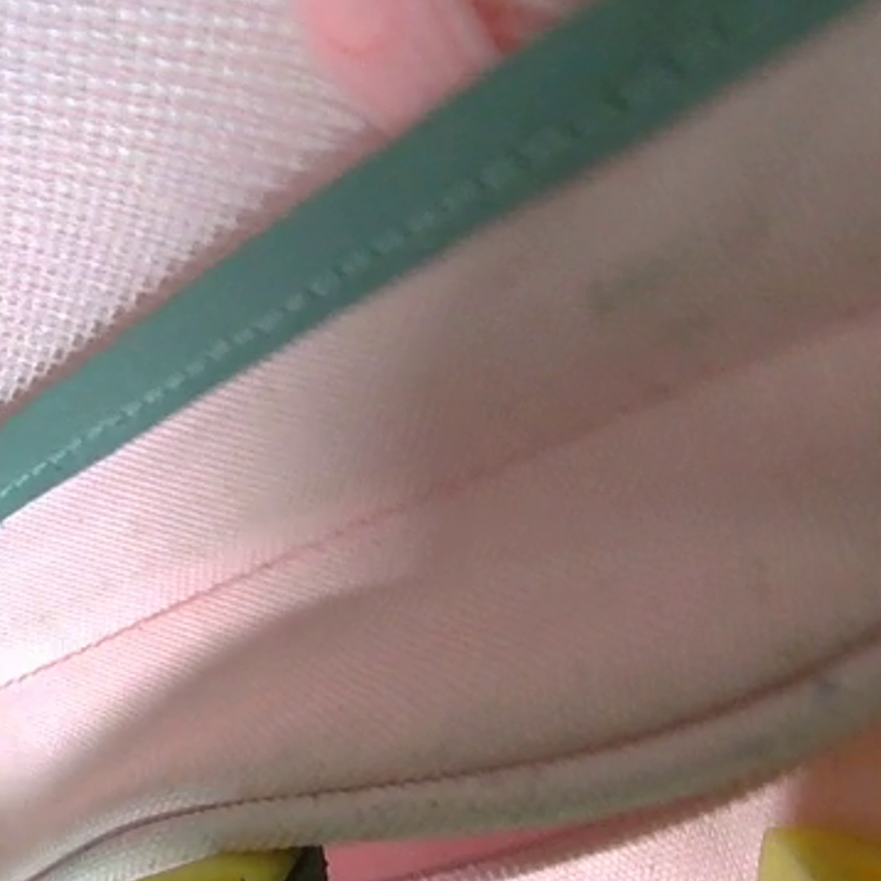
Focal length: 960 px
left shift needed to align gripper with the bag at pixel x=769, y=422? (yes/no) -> no
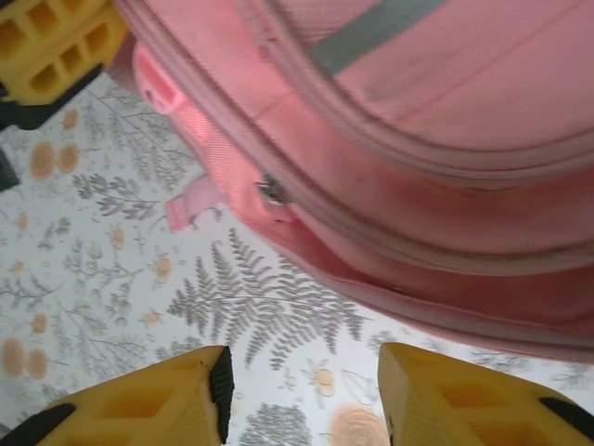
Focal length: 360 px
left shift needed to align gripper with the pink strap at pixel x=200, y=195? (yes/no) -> yes
